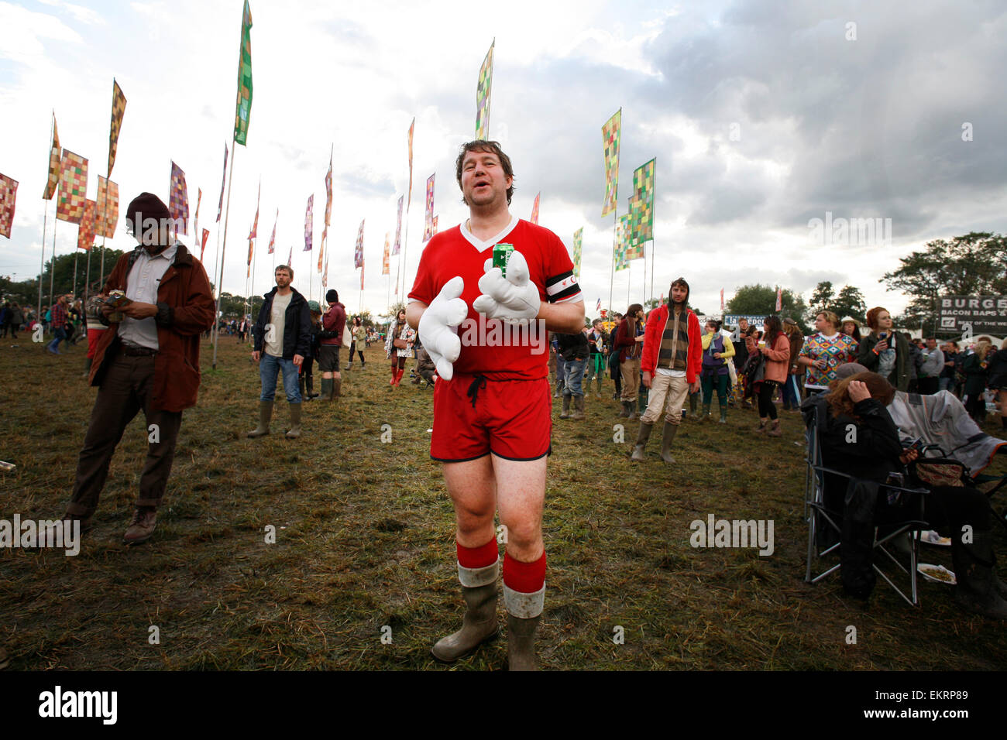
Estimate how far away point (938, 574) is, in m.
3.19
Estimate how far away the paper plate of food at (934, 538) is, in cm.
376.3
